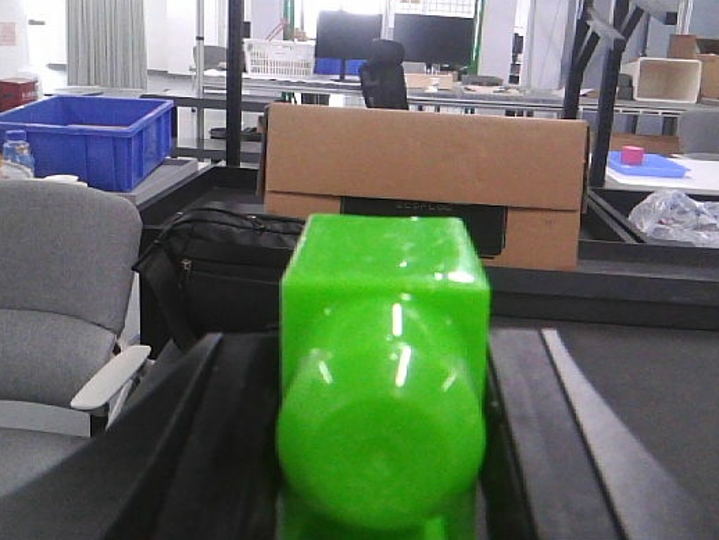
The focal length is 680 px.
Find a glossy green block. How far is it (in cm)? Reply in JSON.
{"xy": [386, 294], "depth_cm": 9.0}
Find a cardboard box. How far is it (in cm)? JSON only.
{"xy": [503, 174], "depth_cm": 96.9}
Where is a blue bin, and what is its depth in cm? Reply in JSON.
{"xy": [108, 142], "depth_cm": 152.6}
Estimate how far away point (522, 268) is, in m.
0.97
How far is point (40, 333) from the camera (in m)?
1.22
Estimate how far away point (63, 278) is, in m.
1.23
